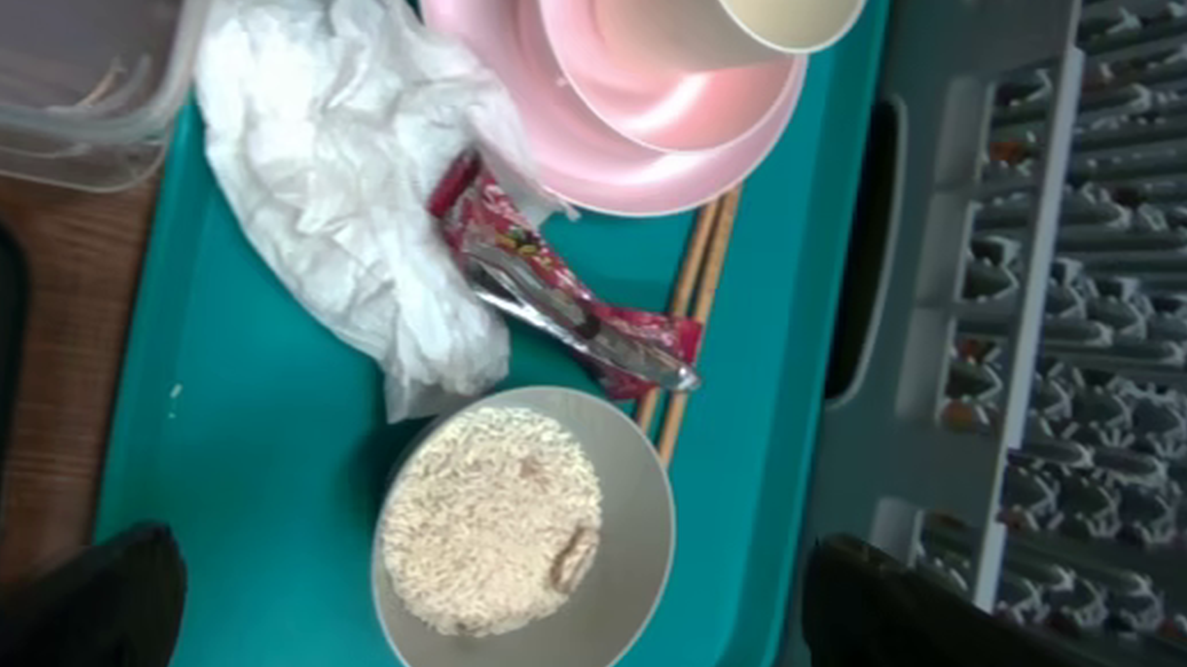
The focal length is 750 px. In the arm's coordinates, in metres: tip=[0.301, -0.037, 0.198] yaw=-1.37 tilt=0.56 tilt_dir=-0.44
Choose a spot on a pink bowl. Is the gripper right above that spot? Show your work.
Pink bowl: pixel (681, 111)
Going straight down, the gripper lands at: (307, 380)
Gap right in the picture ≈ 0.161 m
Gap up in the picture ≈ 0.116 m
Picture right, in the arm's axes = (cos(yaw), sin(yaw)) = (cos(-1.37), sin(-1.37)) = (0.199, -0.980)
Picture up, in the arm's axes = (-sin(yaw), cos(yaw)) = (0.980, 0.199)
Move = gap right × picture right + gap up × picture up = 0.161 × (0.199, -0.980) + 0.116 × (0.980, 0.199) = (0.146, -0.135) m
New position = tip + move = (0.301, -0.037) + (0.146, -0.135) = (0.447, -0.172) m
Length of the move = √(0.146² + (-0.135)²) = 0.199 m
Lined up (within 0.02 m)? 0.199 ≥ 0.02, so no
